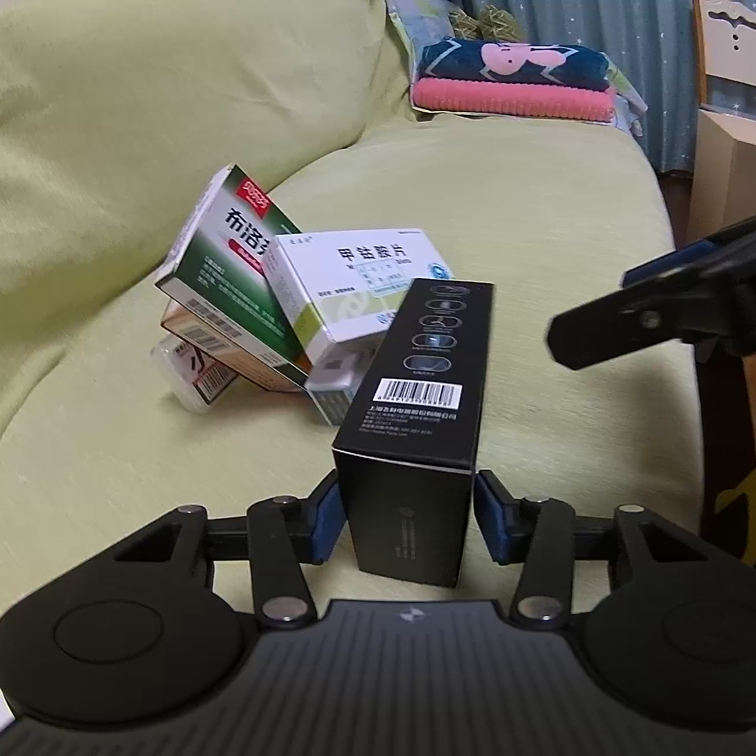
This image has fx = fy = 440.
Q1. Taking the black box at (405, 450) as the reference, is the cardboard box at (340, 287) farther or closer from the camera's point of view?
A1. farther

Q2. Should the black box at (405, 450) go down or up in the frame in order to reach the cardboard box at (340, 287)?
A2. up

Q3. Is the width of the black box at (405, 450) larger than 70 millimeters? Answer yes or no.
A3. No.

